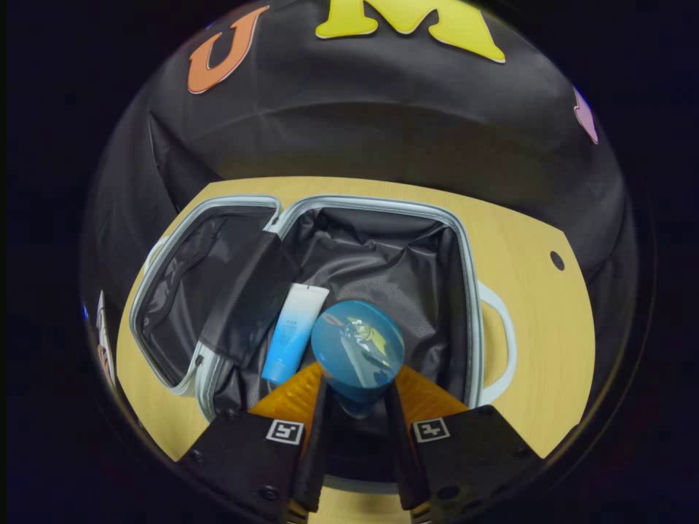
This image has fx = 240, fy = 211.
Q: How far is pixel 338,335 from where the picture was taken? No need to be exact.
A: It's about 9 cm away.
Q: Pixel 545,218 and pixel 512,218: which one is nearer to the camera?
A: It looks like pixel 512,218 is nearer.
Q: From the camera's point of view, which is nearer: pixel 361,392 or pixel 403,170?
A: I'd say pixel 361,392.
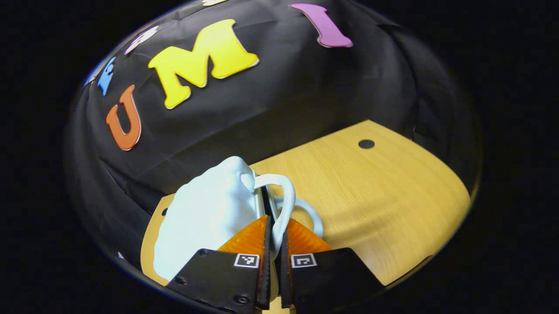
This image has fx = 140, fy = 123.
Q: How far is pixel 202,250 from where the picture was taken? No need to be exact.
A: It's about 6 cm away.
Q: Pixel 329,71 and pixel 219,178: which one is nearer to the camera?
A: It looks like pixel 219,178 is nearer.
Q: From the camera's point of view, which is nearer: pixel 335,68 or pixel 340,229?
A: I'd say pixel 340,229.
